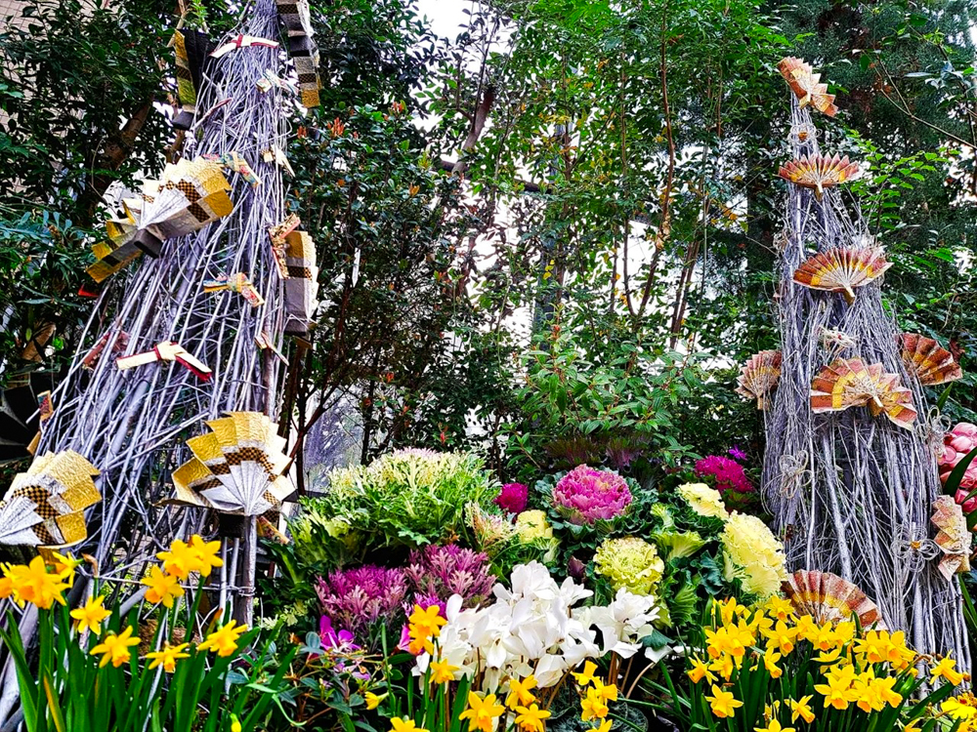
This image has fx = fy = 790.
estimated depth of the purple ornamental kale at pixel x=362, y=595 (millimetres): 1350
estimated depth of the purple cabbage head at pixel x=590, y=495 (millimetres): 1815
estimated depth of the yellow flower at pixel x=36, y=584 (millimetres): 909
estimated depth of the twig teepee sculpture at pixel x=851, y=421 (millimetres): 1835
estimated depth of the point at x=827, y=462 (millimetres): 1803
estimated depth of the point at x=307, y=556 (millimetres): 1559
